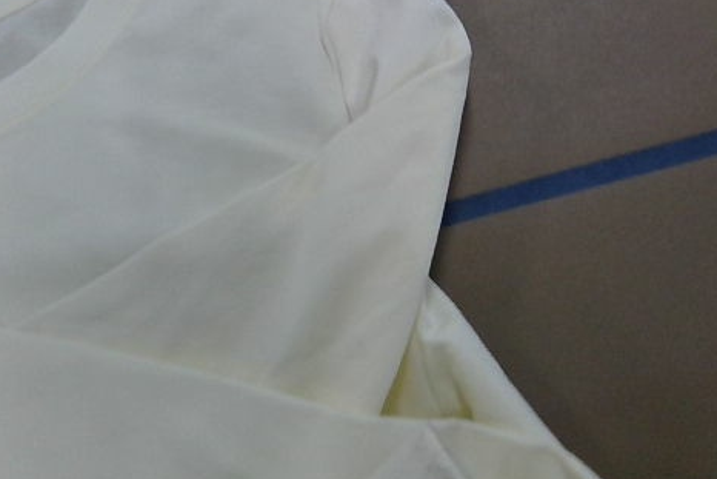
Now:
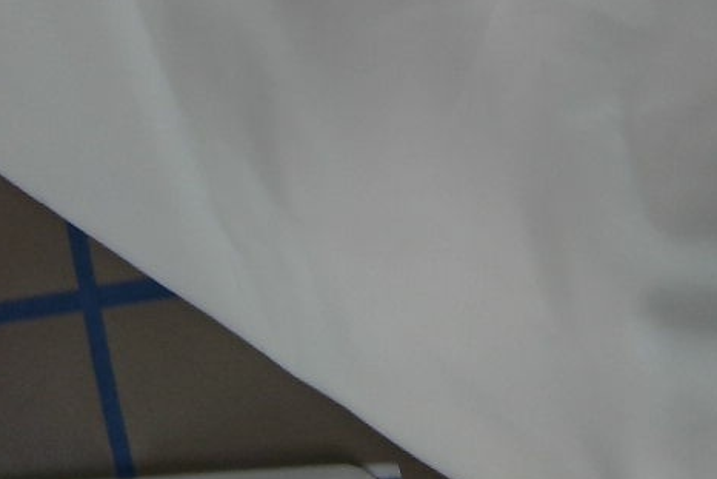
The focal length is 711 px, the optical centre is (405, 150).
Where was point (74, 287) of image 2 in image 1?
out of view
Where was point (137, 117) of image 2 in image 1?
out of view
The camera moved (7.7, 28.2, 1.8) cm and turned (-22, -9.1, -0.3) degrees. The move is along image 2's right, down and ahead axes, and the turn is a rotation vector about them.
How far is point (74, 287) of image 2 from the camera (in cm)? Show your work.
Match in image 1: out of view, so can't triangulate
Depth ≈ 31.8 cm
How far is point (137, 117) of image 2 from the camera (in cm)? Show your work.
Match in image 1: out of view, so can't triangulate
Depth ≈ 29.8 cm
